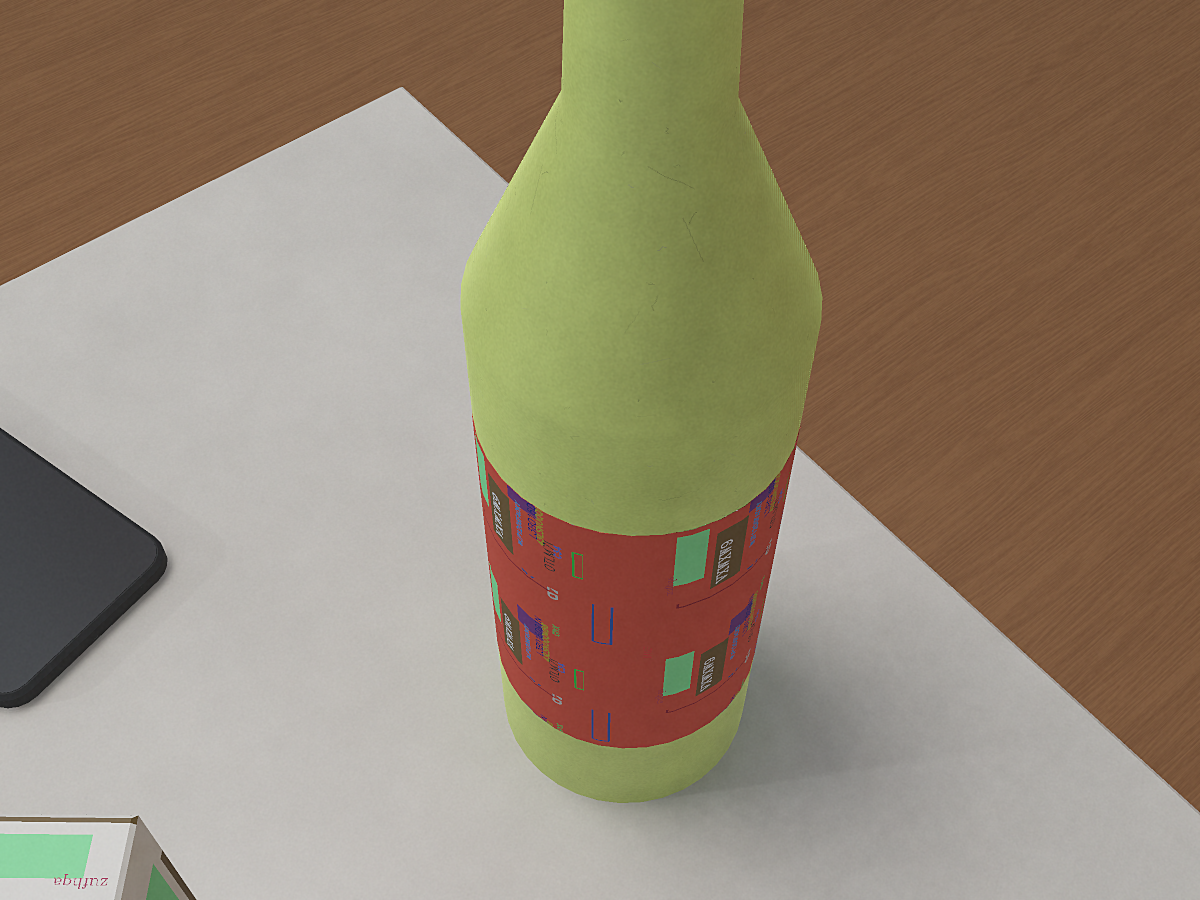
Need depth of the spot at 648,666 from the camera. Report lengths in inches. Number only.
13.9
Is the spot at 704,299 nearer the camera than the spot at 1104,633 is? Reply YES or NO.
YES
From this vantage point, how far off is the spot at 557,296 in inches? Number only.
10.4
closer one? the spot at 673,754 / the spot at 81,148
spot at 673,754
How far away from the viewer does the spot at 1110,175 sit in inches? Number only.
68.5
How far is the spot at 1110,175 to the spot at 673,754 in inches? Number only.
60.2
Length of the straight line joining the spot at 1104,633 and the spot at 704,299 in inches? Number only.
47.9
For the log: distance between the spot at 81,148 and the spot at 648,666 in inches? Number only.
63.3
